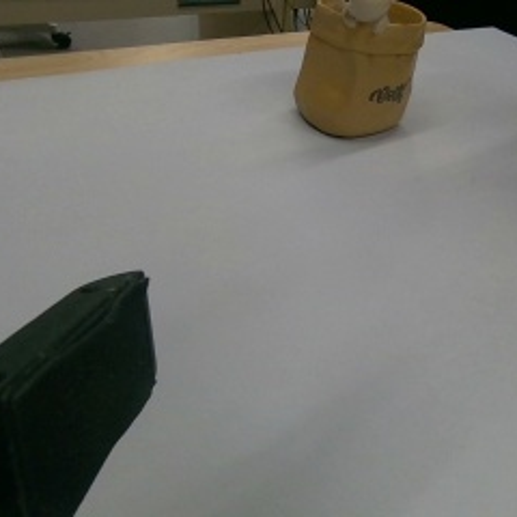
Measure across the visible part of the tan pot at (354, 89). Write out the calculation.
True span ~ 7.4 cm
Edge pixels: (306, 53), (410, 80)
Span in pixels = sqrt((410 - 306)**2 + (80 - 53)**2) = 107 px
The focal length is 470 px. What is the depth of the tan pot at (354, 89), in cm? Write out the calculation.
Distance from the camera = focal length * true span / span in pixels = 470 * 7.4 / 107 = 32.5 cm
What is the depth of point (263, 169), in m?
0.29
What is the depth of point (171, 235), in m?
0.23
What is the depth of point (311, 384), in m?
0.18
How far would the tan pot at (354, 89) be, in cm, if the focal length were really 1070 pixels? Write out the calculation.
Distance from the camera = focal length * true span / span in pixels = 1070 * 7.4 / 107 = 74.0 cm
